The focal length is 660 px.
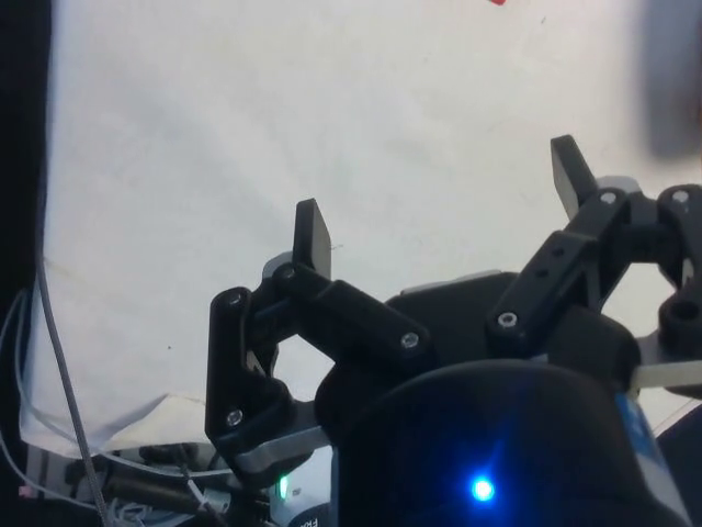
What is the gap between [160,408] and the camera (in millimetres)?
744

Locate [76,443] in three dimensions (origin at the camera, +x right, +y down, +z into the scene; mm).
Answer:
(-315, 190, 765)

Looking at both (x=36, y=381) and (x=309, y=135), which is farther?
(x=36, y=381)

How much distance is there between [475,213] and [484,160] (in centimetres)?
5.7

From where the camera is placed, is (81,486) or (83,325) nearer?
(83,325)

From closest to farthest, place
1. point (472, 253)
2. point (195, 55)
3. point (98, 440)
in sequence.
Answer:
point (195, 55), point (472, 253), point (98, 440)

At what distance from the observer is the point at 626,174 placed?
0.559m

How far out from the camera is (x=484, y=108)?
49.4 centimetres

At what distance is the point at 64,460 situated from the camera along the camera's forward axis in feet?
2.688

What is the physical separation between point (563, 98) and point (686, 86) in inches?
3.63

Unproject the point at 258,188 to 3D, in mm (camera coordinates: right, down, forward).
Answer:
(-76, -69, 530)

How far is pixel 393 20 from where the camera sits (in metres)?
0.436

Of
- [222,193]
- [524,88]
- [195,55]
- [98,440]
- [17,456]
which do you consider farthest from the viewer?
[17,456]

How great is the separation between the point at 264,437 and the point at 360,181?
1.321 ft

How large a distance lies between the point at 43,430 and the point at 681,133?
70.8cm

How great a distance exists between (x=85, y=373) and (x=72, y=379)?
0.016m

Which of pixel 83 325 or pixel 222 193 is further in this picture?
pixel 83 325

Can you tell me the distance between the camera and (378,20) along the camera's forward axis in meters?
0.435

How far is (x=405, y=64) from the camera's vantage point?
461 millimetres

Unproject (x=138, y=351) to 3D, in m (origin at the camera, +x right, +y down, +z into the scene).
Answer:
(-0.216, 0.077, 0.673)

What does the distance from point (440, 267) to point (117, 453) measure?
1.550 ft

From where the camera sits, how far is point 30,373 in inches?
27.15

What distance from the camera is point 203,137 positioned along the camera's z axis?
0.489 meters
